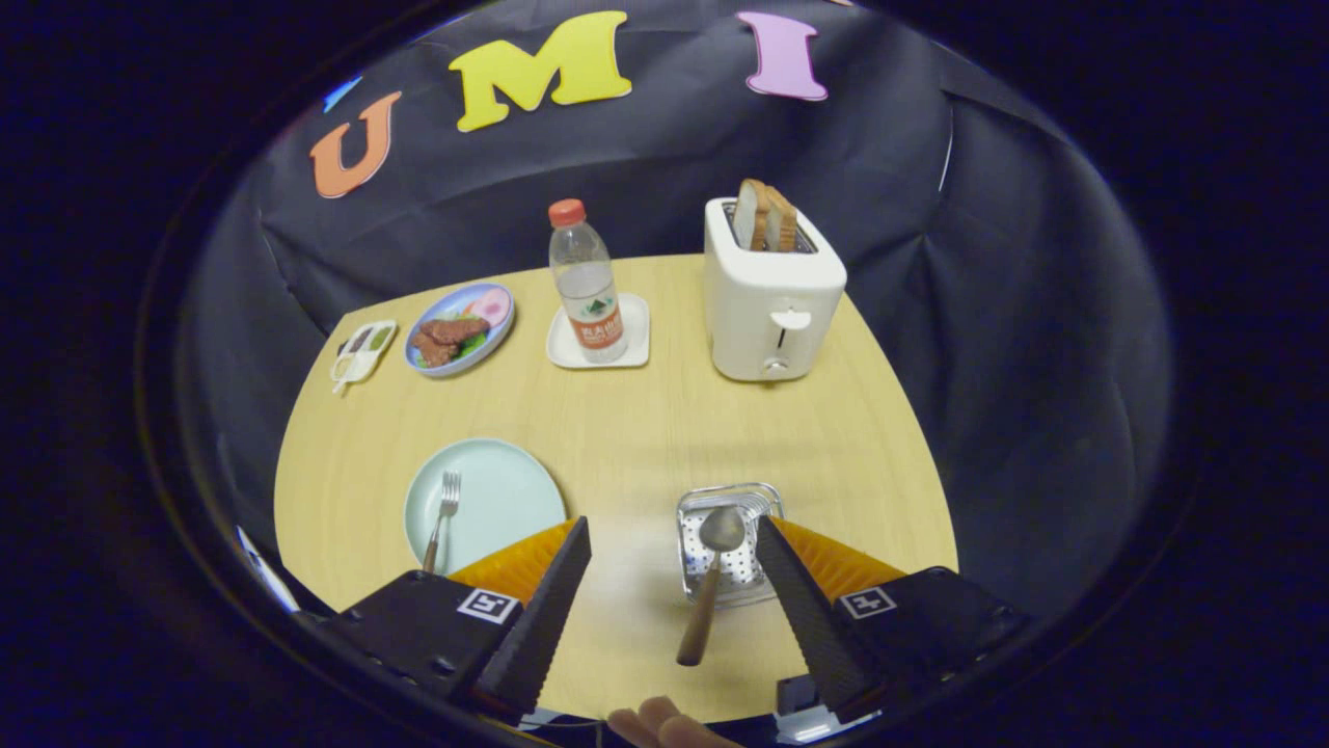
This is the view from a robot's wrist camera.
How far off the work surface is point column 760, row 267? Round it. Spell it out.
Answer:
seventeen centimetres
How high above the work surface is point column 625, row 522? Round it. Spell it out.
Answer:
zero centimetres
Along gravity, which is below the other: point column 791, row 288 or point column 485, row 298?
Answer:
point column 485, row 298
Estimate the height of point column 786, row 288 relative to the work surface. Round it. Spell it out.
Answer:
sixteen centimetres
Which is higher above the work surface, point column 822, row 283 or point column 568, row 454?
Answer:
point column 822, row 283
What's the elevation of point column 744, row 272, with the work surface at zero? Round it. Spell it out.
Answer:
sixteen centimetres
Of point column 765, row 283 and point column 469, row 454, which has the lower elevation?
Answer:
point column 469, row 454
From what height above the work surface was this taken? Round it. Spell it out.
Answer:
thirty-four centimetres
